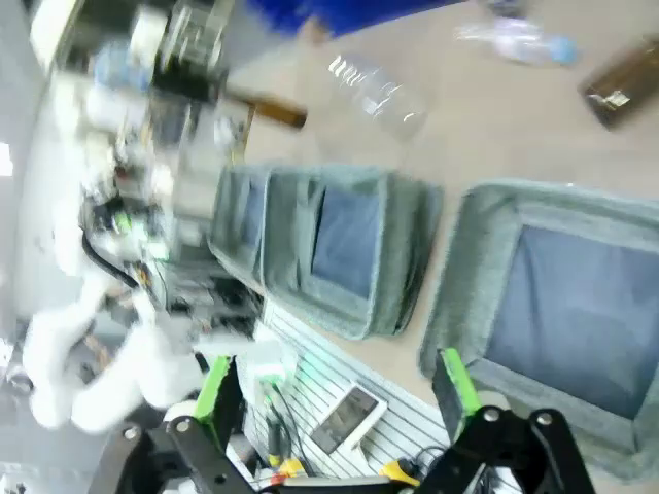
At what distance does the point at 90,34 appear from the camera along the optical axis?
3.749 m

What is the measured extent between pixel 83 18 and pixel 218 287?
460.8 cm

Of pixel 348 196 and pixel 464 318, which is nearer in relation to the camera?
pixel 464 318

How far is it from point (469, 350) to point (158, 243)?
2154 millimetres

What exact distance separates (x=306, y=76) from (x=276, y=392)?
80.8 centimetres

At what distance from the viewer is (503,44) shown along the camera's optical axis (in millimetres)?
367

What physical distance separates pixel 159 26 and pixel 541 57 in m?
5.069

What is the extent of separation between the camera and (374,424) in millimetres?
706

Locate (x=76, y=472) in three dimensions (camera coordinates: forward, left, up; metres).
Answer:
(2.515, 2.436, -2.104)

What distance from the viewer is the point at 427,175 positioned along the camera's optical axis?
51.0 cm

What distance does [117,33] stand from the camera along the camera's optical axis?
3965mm

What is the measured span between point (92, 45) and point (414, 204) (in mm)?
5604

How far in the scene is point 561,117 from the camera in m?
0.351

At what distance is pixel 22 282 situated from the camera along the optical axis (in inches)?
152.31

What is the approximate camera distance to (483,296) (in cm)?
40.8

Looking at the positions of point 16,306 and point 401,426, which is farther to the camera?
point 16,306

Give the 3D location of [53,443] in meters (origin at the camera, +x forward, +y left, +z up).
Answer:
(2.524, 2.679, -1.826)

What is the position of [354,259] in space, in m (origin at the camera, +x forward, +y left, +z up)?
(0.608, -0.041, -0.008)

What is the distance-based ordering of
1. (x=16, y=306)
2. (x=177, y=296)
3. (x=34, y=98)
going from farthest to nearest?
(x=16, y=306) → (x=34, y=98) → (x=177, y=296)

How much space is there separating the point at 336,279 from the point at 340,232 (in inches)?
3.26

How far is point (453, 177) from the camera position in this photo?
474 millimetres

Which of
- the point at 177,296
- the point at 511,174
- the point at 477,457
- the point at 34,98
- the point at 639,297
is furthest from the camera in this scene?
the point at 34,98
